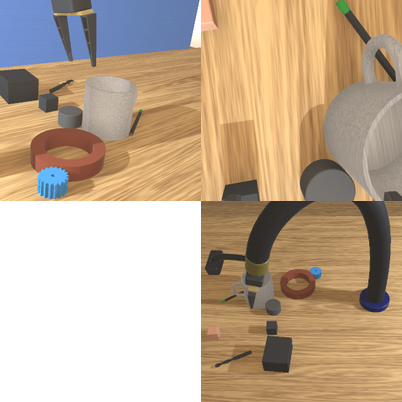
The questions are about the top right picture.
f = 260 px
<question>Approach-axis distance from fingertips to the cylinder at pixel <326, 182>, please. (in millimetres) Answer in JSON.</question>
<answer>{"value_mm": 74}</answer>
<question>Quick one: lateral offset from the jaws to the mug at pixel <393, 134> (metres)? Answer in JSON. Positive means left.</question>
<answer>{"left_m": -0.087}</answer>
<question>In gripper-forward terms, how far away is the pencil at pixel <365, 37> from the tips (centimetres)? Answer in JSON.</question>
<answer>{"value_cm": 12.5}</answer>
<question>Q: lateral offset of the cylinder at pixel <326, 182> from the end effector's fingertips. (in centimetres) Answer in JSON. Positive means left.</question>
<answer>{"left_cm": -1.8}</answer>
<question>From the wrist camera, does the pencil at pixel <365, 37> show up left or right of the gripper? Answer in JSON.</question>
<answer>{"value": "right"}</answer>
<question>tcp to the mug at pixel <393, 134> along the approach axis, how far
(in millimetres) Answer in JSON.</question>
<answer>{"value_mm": 114}</answer>
